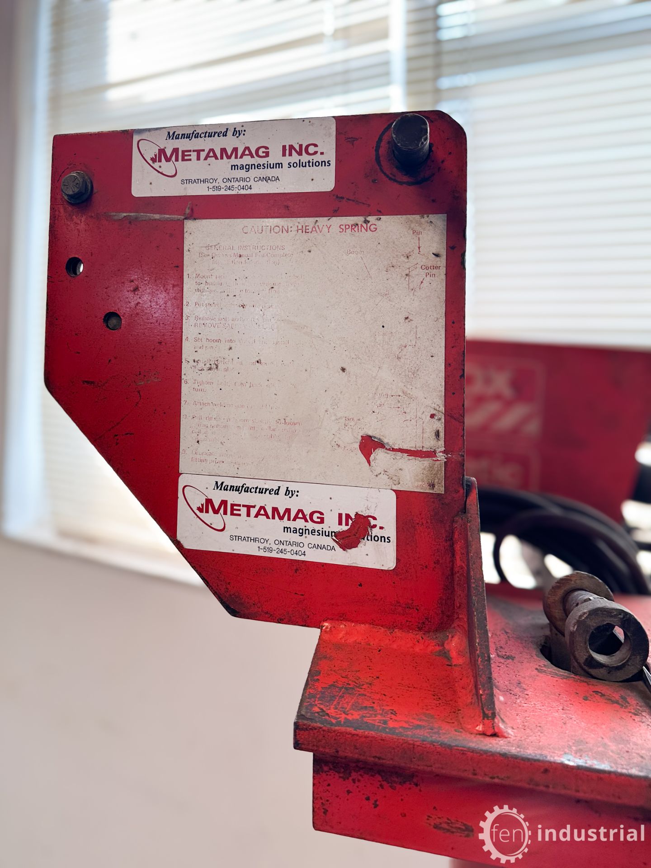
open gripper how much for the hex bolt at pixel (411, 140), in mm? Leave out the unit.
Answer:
17
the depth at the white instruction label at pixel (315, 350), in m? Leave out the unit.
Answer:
0.309
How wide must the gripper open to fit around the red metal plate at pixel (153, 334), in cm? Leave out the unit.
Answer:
22.5
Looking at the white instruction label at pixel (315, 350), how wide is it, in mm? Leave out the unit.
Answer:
148
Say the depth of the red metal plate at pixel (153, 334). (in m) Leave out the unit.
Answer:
0.330
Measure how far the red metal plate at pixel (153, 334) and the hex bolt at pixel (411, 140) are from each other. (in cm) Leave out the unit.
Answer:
16.1
